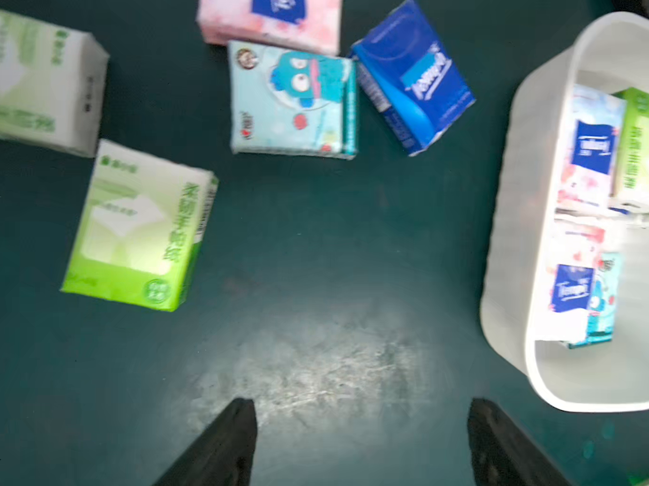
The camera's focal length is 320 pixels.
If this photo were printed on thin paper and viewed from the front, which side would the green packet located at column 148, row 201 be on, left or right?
left
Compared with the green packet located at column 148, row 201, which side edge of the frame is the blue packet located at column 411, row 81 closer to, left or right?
right
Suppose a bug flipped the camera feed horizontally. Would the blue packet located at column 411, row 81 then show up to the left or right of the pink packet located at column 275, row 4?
left
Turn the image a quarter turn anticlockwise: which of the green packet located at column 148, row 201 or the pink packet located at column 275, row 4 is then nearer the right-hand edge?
the green packet
